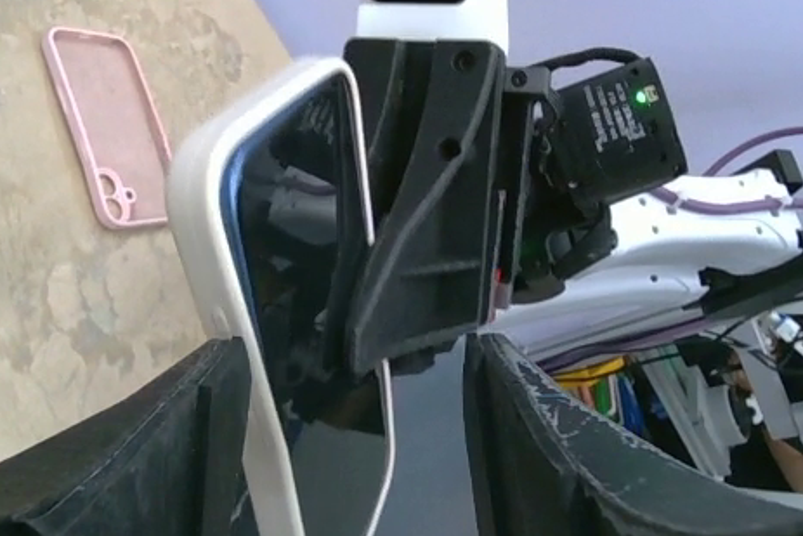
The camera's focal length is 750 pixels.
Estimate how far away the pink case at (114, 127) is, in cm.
56.5
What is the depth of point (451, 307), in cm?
25.4
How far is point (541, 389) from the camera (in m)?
0.11
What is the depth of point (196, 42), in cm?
66.1
